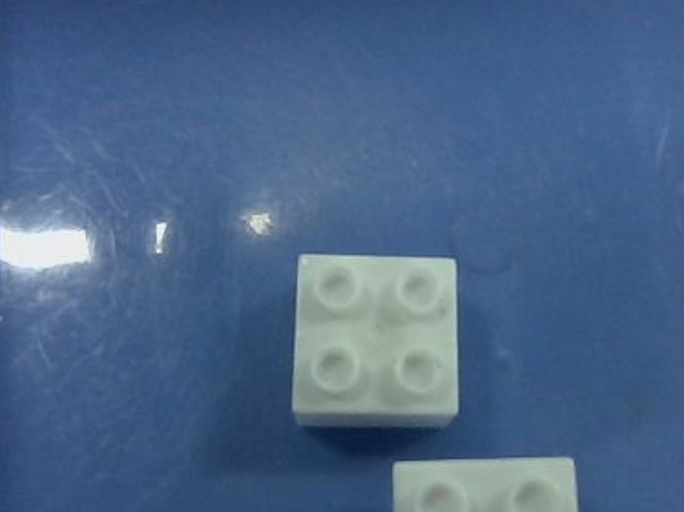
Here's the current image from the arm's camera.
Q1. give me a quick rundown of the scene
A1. Two white toy building blocks sit on a scuffed blue surface. One is fully in view with four studs on top, and the other is cut off by the bottom edge of the frame. Bright light reflections show on the left side of the surface.

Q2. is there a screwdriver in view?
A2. no

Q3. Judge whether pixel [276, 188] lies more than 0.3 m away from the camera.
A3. no

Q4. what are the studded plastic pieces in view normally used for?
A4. building toy structures

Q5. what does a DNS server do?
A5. translates domain names to IP addresses

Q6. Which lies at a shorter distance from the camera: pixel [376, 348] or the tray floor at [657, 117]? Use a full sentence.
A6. Depth-wise, of pixel [376, 348] and the tray floor at [657, 117], the nearer is pixel [376, 348].

